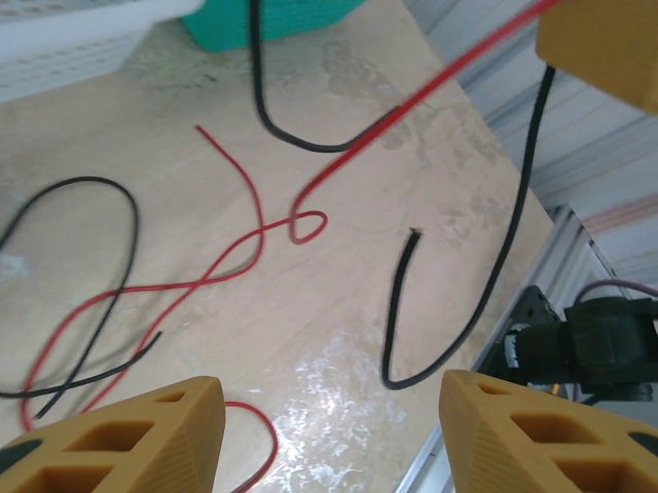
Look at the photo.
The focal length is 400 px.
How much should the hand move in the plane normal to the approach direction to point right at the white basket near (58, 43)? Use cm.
Left 13.0cm, then up 7.5cm
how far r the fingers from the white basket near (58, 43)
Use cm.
20.8cm
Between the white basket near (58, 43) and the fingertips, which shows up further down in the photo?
The fingertips
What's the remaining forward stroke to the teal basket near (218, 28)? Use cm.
29.9cm
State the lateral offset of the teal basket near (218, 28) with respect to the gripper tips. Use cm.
Left 9.0cm
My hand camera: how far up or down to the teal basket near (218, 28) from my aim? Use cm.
Up 8.8cm
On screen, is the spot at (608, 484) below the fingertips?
Yes
